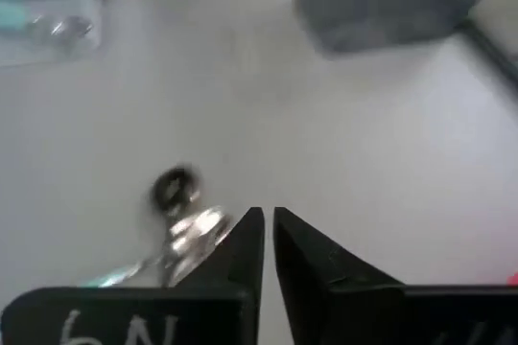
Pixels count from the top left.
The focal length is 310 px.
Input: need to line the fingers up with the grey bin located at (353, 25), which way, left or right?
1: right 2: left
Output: 1: right
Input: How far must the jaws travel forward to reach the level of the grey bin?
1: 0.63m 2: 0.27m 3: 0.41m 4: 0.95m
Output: 2: 0.27m
